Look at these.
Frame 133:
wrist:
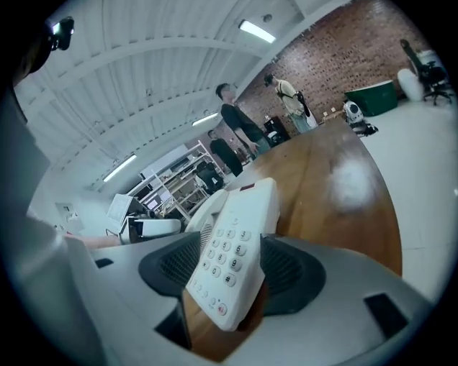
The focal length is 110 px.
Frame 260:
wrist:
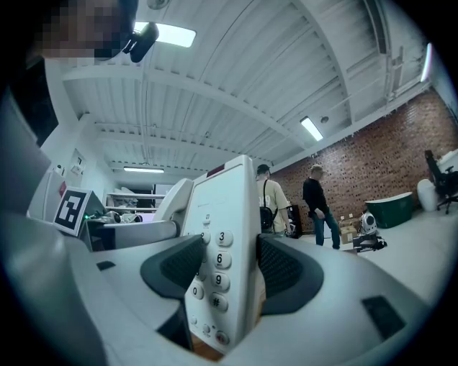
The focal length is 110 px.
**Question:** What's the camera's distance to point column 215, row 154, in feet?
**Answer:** 9 ft

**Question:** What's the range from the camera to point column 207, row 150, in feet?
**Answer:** 9 ft

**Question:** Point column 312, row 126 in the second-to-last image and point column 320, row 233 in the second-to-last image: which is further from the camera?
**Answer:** point column 312, row 126 in the second-to-last image

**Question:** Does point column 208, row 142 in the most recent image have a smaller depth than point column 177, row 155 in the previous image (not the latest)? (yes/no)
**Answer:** yes

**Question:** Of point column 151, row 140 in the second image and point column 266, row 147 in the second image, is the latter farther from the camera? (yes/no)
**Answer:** yes

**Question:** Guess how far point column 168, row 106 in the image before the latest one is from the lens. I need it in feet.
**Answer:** 6 ft

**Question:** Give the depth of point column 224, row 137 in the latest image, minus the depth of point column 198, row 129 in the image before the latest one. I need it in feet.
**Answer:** -5 ft

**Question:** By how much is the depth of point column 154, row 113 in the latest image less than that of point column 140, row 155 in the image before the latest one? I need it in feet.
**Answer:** 5 ft

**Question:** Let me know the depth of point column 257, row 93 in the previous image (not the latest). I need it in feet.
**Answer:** 9 ft

